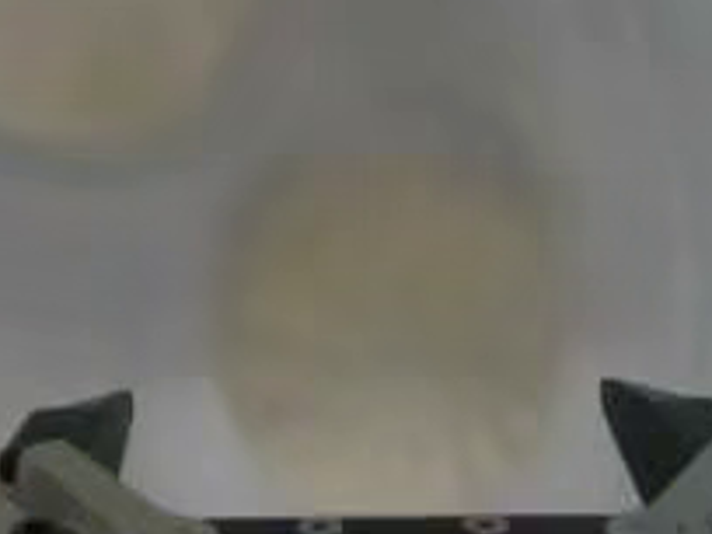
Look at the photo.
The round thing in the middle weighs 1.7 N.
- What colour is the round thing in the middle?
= It is a pale beige.
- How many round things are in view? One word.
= Two
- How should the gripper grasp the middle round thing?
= Centre the open jaws around it and close them slowly and gently, since it may be soft.
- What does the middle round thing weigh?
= It weighs 1.7 N.
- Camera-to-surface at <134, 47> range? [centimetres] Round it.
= 24
